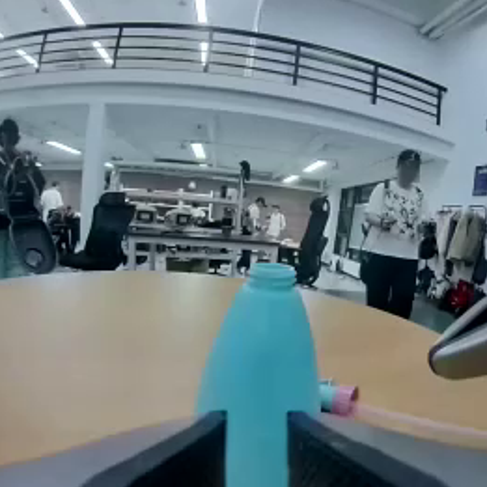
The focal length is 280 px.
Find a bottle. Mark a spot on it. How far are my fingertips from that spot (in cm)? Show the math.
Where the fingertips would meet: at (273, 406), depth ≈ 11.0 cm
Bottle: at (260, 372), depth ≈ 14.4 cm
Ahead = object depth − fingertip depth = 14.4 − 11.0 = 3.4 cm
Right of the fingertips ≈ -0.5 cm
Down from the fingertips ≈ -0.3 cm
Straight-line distance = √(ahead² + right² + down²) = √(3.4² + (-0.5)² + (-0.3)²) = 3.4 cm
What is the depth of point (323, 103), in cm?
339.7
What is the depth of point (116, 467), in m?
0.059
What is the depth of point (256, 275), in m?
0.156
